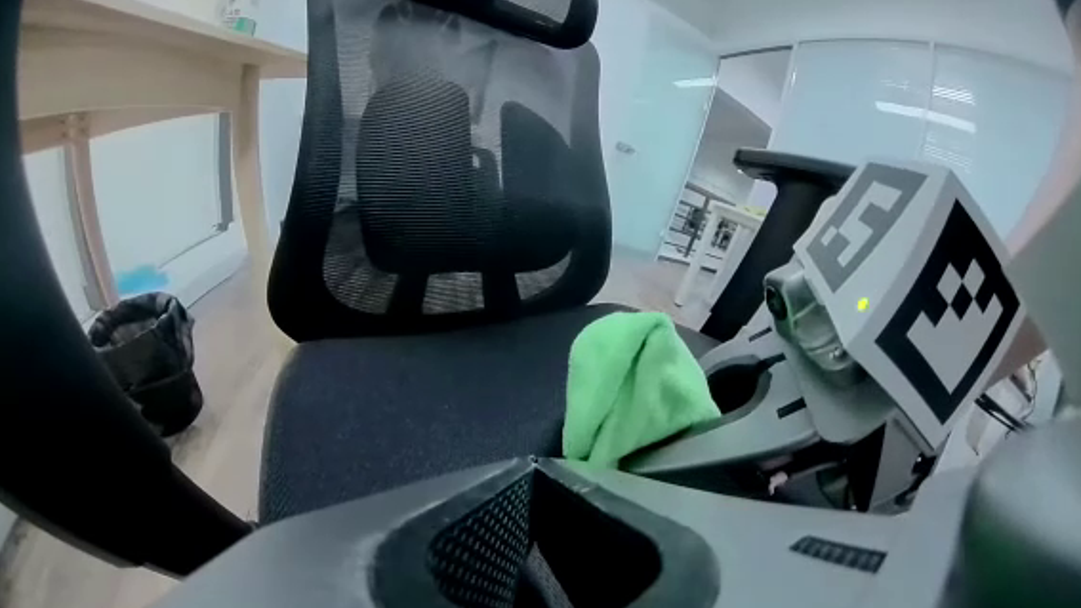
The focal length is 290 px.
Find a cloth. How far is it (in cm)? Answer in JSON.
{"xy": [637, 387], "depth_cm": 12.5}
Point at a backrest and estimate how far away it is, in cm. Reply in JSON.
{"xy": [450, 201], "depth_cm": 31.3}
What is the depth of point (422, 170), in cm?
28.4
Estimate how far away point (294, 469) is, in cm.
12.0
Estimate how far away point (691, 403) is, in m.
0.12
